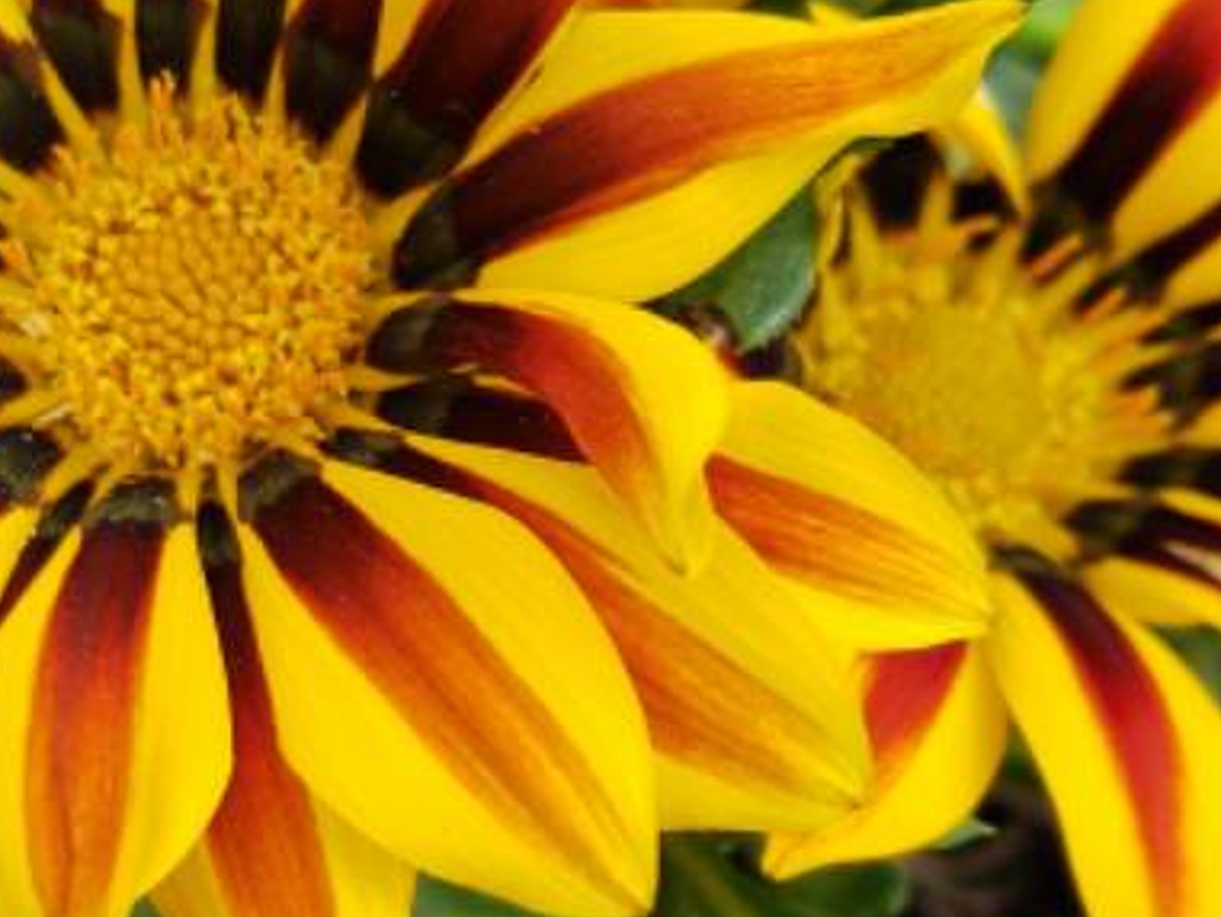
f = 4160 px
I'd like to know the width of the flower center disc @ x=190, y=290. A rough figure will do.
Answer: 2 cm
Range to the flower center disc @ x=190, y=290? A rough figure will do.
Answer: 21 cm
